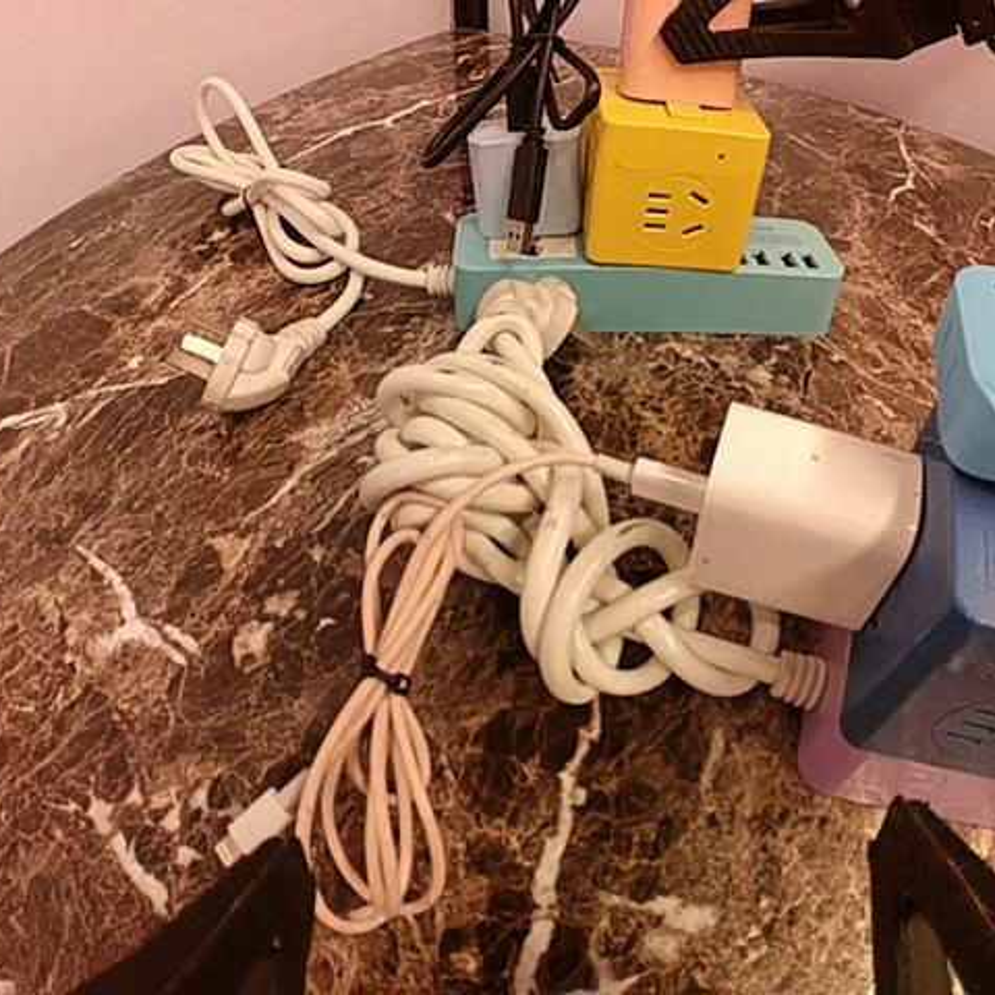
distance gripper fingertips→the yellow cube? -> That's about 217 millimetres.
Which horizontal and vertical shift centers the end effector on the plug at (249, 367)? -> Translate 109 millimetres left and 35 millimetres up.
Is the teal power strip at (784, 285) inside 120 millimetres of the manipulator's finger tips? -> no
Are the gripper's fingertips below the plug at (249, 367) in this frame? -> Yes.
